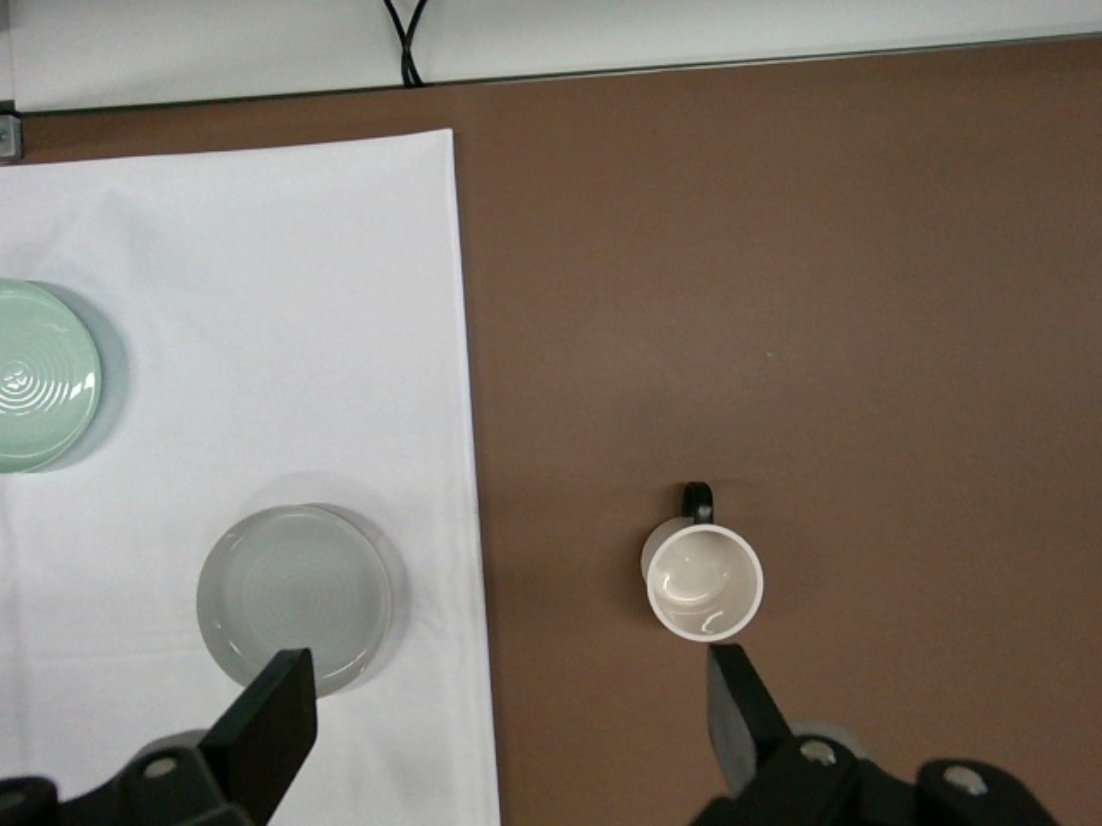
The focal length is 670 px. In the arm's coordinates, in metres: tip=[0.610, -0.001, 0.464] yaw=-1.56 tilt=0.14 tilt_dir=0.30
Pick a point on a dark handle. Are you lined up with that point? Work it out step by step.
Dark handle: pixel (698, 506)
Spot straight below the gripper: (560, 487)
Error right in the picture ≈ 0.123 m
Error up in the picture ≈ -0.014 m
Picture right, in the arm's axes = (cos(yaw), sin(yaw)) = (cos(-1.56), sin(-1.56)) = (0.011, -1.000)
Picture up, in the arm's axes = (-sin(yaw), cos(yaw)) = (1.000, 0.011)
Move = error right × picture right + error up × picture up = 0.123 × (0.011, -1.000) + (-0.014) × (1.000, 0.011) = (-0.013, -0.123) m
Goal = tip + move = (0.610, -0.001) + (-0.013, -0.123) = (0.597, -0.124) m
Length of the move = √((-0.013)² + (-0.123)²) = 0.124 m
Lined up (within 0.02 m)? 0.124 ≥ 0.02, so no
